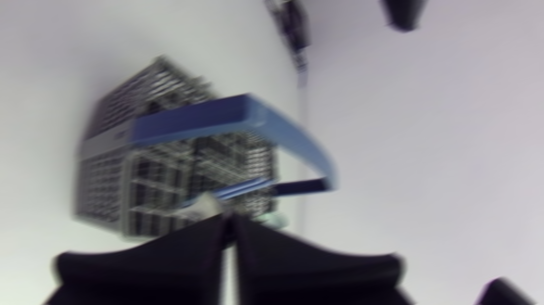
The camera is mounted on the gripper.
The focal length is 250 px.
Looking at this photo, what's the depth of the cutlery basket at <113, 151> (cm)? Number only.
15.4

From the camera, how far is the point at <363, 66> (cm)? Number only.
88.3

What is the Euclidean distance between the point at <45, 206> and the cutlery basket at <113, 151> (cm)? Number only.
11.4

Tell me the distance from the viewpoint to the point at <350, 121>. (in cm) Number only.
82.3

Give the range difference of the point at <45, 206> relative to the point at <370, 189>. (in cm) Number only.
-54.7

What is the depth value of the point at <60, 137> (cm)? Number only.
18.3

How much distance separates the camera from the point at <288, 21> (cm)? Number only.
94.5

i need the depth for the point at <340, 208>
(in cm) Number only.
72.3

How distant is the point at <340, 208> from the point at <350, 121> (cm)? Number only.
30.1

